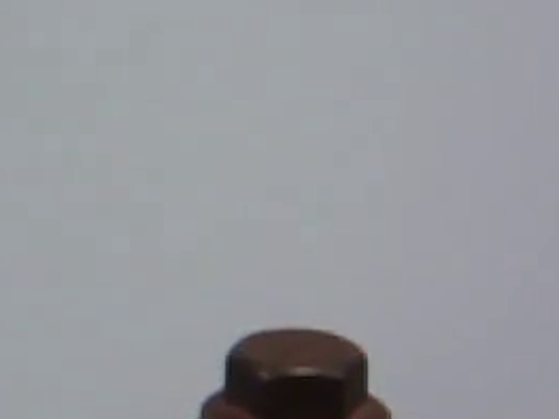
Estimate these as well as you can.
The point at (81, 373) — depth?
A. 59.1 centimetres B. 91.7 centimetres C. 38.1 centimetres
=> A
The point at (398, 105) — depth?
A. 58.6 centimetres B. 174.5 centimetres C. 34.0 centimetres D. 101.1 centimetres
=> A
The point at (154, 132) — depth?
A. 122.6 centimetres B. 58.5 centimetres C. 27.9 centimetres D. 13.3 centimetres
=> B
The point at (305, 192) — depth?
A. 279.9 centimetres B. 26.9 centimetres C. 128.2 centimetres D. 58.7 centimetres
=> D
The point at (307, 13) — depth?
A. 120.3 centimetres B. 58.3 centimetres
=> B
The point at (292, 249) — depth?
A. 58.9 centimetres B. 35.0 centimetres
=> A
